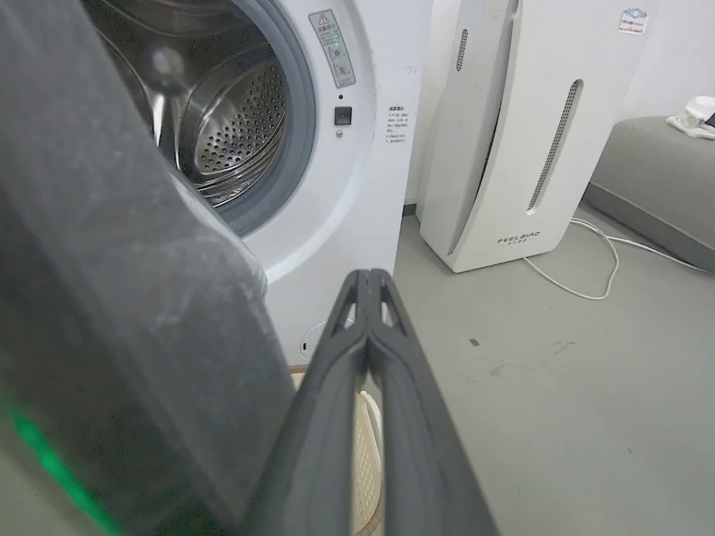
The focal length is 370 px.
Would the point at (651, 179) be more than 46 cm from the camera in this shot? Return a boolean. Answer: True
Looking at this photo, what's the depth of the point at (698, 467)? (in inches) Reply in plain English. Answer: The point at (698, 467) has a depth from the camera of 23.2 in.
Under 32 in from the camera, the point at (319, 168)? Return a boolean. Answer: True
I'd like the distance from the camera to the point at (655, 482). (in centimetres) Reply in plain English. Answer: The camera sees the point at (655, 482) at a depth of 57.1 cm.
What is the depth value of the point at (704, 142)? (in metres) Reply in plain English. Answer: Measured from the camera, the point at (704, 142) is 1.027 m away.
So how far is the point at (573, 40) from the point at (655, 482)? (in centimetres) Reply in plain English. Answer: The 3D distance between the point at (573, 40) and the point at (655, 482) comes to 80.2 cm.
